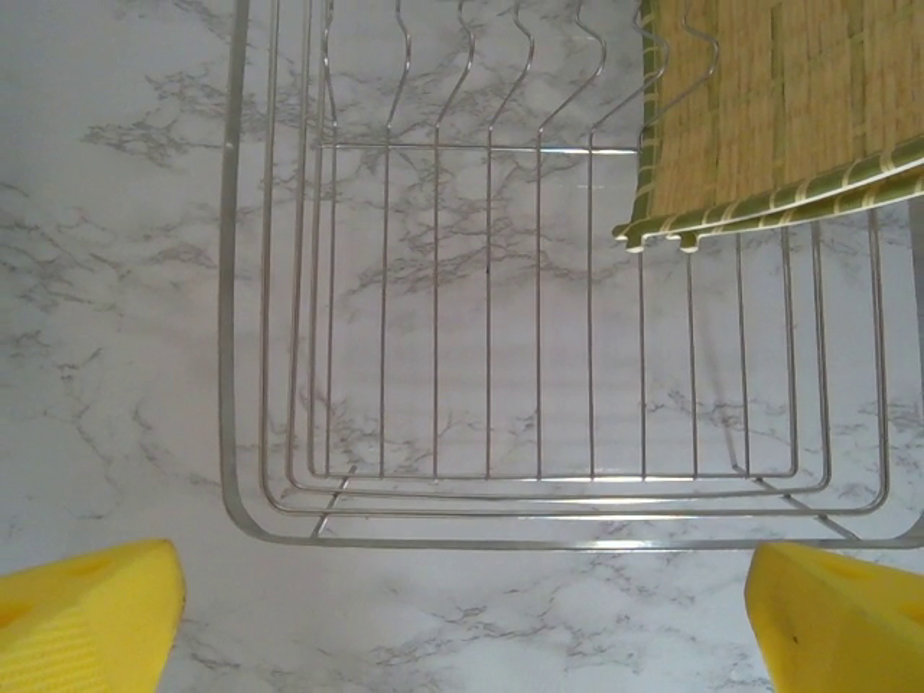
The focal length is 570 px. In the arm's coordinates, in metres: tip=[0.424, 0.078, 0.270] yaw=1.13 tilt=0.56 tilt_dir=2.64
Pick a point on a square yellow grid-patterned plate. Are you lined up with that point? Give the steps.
Square yellow grid-patterned plate: at (780, 101)
Spot straight below the gripper: (452, 465)
Gap right in the image ≈ 0.152 m
Gap up in the image ≈ 0.175 m
Image right, in the arm's axes = (cos(yaw), sin(yaw)) = (cos(1.13), sin(1.13)) = (0.427, 0.904)
Image up, in the arm's axes = (-sin(yaw), cos(yaw)) = (-0.904, 0.427)
Move = gap right * image right + gap up * image up = 0.152 * (0.427, 0.904) + 0.175 * (-0.904, 0.427) = (-0.093, 0.212) m
Target = tip + move = (0.424, 0.078) + (-0.093, 0.212) = (0.331, 0.290) m
Distance to move = sqrt((-0.093)^2 + 0.212^2) = 0.232 m
Lined up (within 0.02 m)? 0.232 >= 0.02, so no
